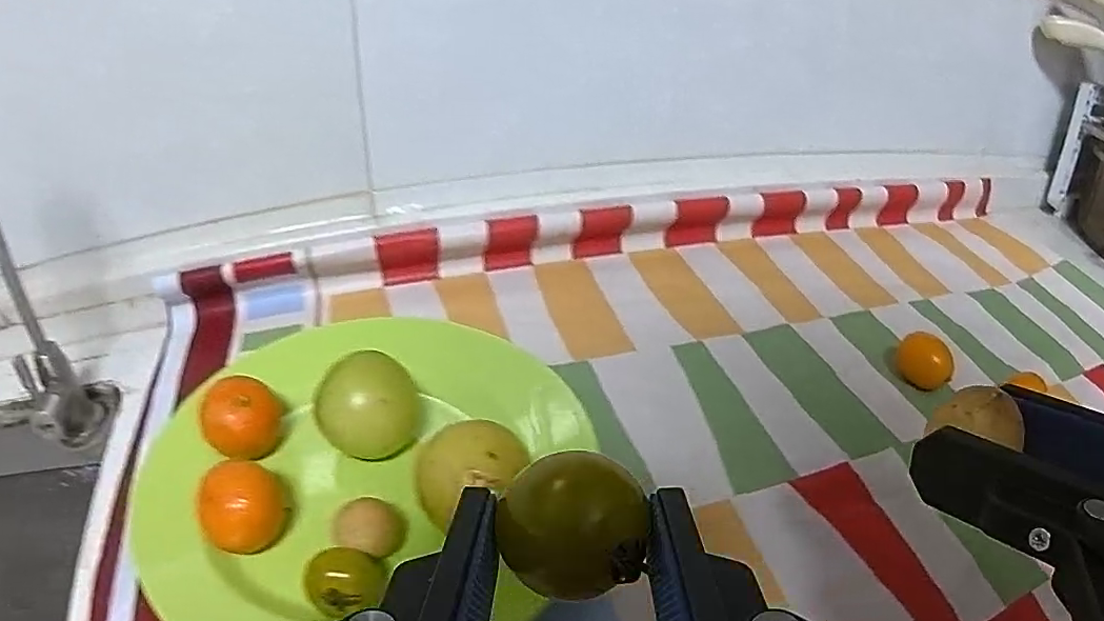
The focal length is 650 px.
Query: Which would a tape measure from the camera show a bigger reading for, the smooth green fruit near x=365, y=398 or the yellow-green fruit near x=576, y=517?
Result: the smooth green fruit
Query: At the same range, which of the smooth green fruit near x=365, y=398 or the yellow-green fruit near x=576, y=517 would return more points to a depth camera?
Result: the smooth green fruit
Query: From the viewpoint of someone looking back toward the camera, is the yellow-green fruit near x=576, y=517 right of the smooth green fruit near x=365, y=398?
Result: no
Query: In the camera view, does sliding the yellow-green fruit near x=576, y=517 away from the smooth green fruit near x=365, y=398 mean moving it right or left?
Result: right
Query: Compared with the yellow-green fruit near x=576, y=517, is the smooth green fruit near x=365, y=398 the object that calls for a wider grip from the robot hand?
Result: yes
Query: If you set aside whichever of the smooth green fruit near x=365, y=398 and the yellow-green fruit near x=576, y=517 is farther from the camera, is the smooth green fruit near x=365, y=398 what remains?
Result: no
